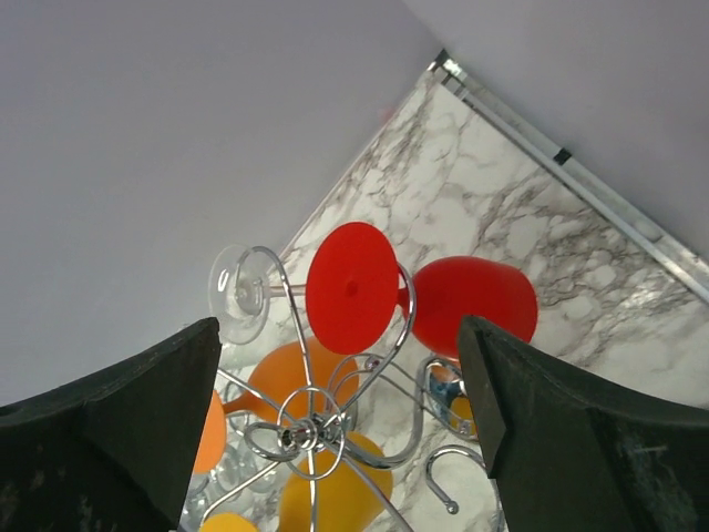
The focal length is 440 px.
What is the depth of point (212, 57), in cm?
46.4
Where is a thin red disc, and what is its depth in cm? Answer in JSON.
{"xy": [352, 276], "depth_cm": 24.8}
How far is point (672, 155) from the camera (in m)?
0.33
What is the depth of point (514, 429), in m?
0.10
